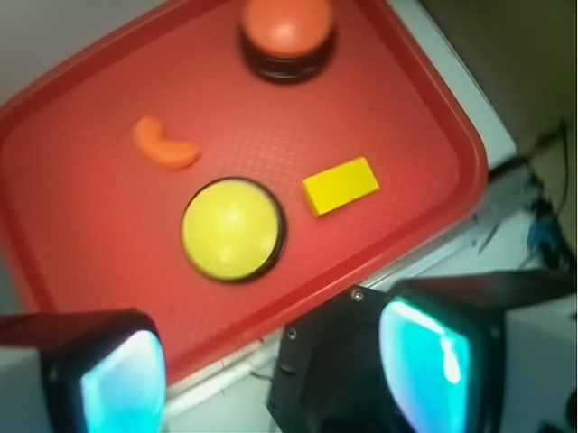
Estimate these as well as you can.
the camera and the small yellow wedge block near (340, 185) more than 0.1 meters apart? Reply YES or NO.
YES.
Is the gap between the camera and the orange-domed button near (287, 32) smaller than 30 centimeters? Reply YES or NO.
YES.
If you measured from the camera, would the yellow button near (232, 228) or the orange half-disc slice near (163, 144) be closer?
The yellow button.
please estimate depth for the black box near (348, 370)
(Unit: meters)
0.186 meters.
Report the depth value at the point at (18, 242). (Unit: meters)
0.260 meters.
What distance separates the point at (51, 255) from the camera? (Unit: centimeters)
26.1 centimeters.
